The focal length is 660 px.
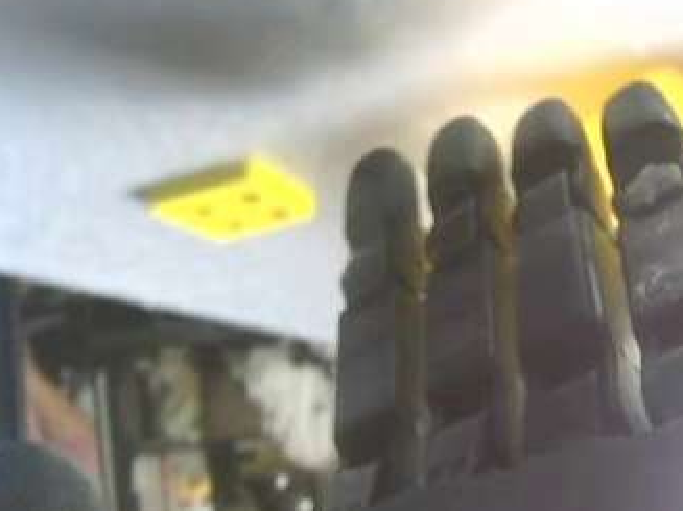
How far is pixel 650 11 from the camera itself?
0.559 feet

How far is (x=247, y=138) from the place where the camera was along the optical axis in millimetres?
219

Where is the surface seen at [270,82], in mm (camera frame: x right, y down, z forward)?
(-19, -47, 192)

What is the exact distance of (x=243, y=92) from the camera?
0.196 metres

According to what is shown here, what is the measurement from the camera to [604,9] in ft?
0.556

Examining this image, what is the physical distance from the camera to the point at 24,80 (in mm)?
183

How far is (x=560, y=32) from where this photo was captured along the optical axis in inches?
7.00

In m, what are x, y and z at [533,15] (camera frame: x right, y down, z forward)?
(0.049, -0.061, 0.171)

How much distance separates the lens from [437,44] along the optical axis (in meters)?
0.181

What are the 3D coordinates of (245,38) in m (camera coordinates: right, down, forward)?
(-0.023, -0.053, 0.174)

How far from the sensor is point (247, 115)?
0.208 m

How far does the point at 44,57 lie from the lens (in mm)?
176
